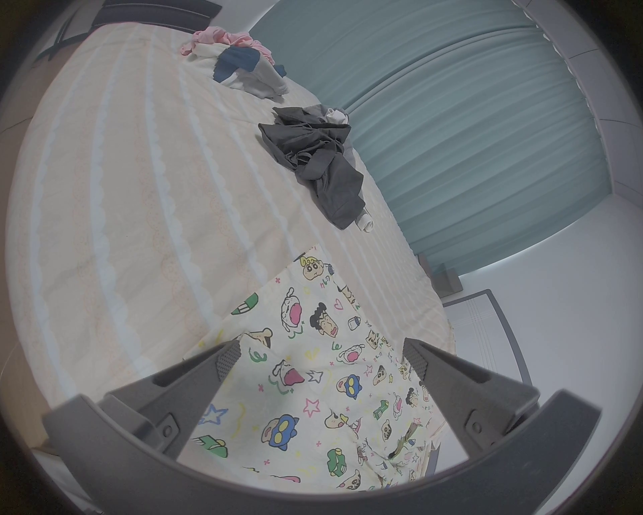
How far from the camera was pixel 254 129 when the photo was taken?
318 millimetres

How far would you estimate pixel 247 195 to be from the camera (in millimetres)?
242

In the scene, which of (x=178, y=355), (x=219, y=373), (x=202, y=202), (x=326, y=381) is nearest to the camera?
(x=219, y=373)

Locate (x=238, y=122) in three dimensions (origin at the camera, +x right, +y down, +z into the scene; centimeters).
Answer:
(-17.4, -28.4, 28.6)

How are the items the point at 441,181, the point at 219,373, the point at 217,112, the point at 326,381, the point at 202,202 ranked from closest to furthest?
the point at 219,373
the point at 202,202
the point at 326,381
the point at 217,112
the point at 441,181

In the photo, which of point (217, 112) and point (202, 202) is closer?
point (202, 202)

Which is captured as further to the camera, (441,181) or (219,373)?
(441,181)

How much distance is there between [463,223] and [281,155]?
5.031ft

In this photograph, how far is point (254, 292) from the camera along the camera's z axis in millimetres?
191

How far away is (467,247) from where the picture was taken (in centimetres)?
126.1

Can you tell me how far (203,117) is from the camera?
0.719 ft

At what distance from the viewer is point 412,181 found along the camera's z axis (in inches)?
47.75

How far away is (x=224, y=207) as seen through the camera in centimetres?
20.5

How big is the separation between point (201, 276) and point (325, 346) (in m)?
0.191

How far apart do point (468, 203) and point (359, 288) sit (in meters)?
1.377

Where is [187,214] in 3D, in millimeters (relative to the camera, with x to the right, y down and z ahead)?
(-152, -49, 165)

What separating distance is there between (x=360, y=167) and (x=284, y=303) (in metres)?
1.006

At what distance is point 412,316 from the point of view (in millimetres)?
593

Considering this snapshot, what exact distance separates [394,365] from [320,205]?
1.363 feet

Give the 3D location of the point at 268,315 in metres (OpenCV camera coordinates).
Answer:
(-0.062, 0.068, 0.194)

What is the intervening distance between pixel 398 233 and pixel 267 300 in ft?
3.266

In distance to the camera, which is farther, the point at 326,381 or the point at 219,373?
the point at 326,381

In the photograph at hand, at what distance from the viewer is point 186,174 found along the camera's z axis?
0.175 metres
